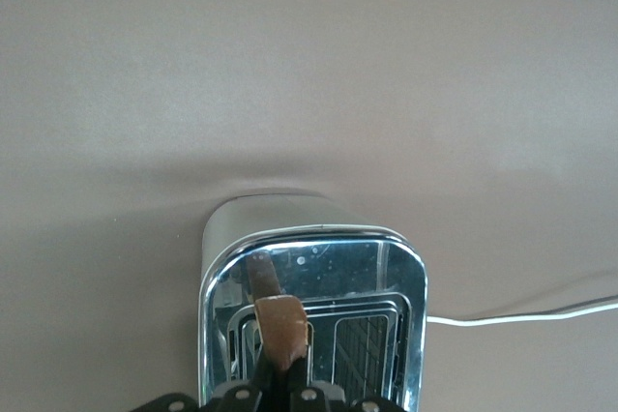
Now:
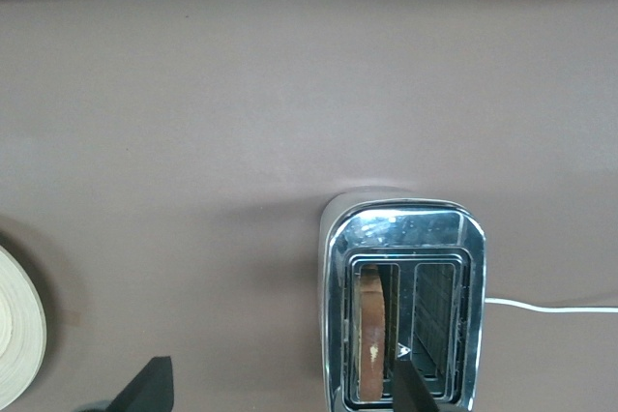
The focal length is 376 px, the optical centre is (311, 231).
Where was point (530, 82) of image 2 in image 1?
[458, 63]
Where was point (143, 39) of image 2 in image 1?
out of view
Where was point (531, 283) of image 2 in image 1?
[453, 295]
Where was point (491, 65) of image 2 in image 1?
[417, 37]
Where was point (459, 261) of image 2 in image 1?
[394, 310]
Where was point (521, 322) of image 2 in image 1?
[442, 337]
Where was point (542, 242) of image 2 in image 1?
[465, 249]
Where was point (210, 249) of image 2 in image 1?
[37, 281]
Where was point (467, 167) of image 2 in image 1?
[388, 164]
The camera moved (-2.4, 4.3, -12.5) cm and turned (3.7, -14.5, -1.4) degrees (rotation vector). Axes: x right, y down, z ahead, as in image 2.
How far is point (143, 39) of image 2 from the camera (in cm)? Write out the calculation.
Match in image 1: out of view, so can't triangulate
Depth by eye ≈ 48.4 cm
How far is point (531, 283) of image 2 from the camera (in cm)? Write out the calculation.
Match in image 1: (453, 295)
Lens distortion: small
Corrected for the turn = (453, 295) rotated by (-3.7, 14.5, 1.4) degrees = (577, 337)
Disparity in y = 337 - 283 = 54 px
Pixels from centre = 337 - 231 = 106 px
Depth = (focal length * move down - pixels from centre * move ahead) / disparity = (376 * 4.3 - 106 * (-12.5)) / 54 = (1616.8 - (-1325)) / 54 = 2941.8 / 54 = 54.5 cm
